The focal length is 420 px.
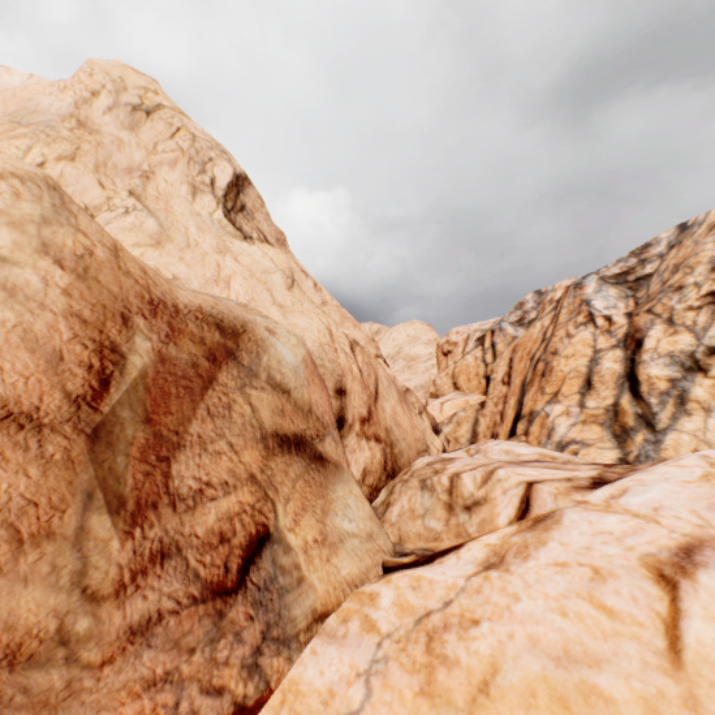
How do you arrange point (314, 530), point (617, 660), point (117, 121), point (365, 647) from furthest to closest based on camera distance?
point (117, 121) → point (314, 530) → point (365, 647) → point (617, 660)

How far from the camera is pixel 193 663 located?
3.98 metres

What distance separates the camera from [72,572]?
3.43 m

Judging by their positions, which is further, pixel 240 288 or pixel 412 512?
pixel 240 288

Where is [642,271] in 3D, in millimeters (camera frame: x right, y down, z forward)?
(13257, -3930, 19747)

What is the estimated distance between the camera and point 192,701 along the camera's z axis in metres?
3.92

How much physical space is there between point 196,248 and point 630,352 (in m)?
15.3

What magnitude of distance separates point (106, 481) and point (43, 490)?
0.47 metres

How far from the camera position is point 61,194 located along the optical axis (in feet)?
15.9

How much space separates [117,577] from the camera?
3.63 meters

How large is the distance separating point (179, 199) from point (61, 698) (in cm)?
1109

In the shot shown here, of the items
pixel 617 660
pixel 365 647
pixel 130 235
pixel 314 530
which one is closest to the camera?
pixel 617 660

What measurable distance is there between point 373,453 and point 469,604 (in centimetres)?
550

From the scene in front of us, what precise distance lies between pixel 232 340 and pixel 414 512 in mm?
4580

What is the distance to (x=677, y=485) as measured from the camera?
16.2 feet

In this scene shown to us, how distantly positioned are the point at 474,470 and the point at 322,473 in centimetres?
267

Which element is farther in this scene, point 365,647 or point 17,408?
point 365,647

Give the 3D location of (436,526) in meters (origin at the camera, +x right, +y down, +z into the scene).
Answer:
(1.39, 2.99, 7.17)

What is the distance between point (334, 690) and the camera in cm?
431

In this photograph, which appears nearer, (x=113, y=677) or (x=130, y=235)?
(x=113, y=677)

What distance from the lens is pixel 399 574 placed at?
5728 millimetres

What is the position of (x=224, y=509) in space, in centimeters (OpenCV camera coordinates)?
(-160, 184, 490)

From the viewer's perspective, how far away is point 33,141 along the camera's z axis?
11630mm
